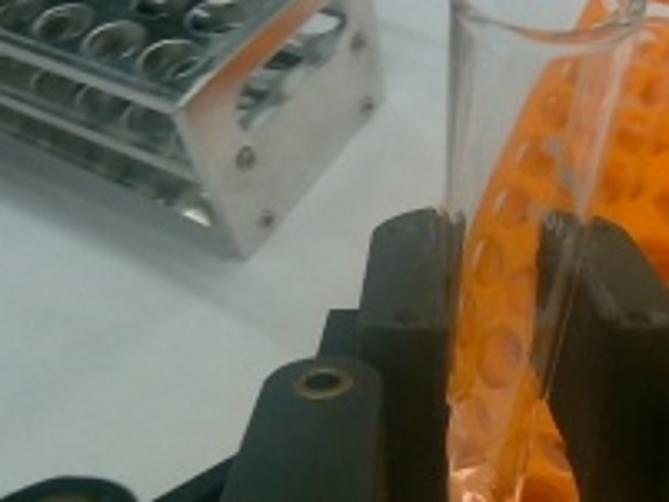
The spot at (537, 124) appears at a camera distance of 7 cm.
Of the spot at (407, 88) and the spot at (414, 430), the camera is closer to the spot at (414, 430).
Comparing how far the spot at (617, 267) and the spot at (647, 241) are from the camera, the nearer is the spot at (617, 267).
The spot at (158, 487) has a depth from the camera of 22 cm.
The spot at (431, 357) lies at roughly 8 cm from the camera.
